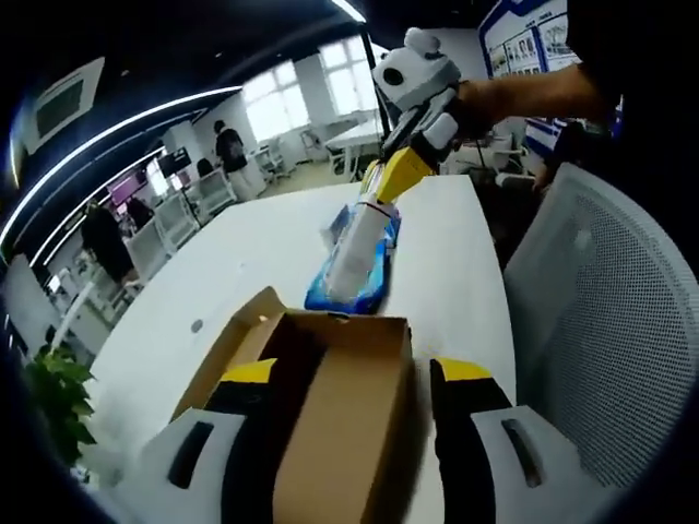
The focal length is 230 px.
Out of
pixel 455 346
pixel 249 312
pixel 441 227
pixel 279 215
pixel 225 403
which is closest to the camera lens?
pixel 225 403

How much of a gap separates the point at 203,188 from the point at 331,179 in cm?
196.3

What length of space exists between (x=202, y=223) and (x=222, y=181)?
69.1 centimetres

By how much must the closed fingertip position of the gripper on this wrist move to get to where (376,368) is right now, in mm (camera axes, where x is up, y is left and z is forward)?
(-92, -26, 153)

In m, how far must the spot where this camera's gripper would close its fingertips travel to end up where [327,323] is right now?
0.150

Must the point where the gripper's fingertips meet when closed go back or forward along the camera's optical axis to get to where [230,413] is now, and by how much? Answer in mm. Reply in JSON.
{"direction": "back", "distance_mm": 67}

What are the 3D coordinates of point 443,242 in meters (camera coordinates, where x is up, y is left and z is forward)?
(0.034, -0.175, 0.448)

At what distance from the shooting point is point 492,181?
3.230 feet

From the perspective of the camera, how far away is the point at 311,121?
443.9cm

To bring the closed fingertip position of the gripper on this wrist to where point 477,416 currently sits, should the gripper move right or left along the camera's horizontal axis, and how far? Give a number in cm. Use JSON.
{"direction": "right", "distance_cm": 4.4}

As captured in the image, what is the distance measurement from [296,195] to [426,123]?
81.5 centimetres

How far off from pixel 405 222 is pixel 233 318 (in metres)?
0.428

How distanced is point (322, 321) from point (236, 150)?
3.541 m

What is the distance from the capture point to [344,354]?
30.4 centimetres

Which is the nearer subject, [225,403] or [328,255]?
[225,403]

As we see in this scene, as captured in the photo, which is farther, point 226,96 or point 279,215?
point 226,96

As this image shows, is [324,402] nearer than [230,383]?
No

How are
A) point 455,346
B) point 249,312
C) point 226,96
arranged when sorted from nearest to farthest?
point 455,346 → point 249,312 → point 226,96

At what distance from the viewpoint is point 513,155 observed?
1.483 meters

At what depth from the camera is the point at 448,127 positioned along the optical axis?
15.9 centimetres

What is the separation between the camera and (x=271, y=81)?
12.789 ft

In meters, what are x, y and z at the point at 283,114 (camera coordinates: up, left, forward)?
(3.377, 1.731, 4.388)

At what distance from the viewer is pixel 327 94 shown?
13.188 ft

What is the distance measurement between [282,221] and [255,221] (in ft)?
0.530

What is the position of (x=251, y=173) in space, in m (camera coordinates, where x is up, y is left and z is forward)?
(1.503, 1.846, 3.511)

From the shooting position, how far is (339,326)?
266 millimetres

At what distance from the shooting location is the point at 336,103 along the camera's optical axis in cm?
413.7
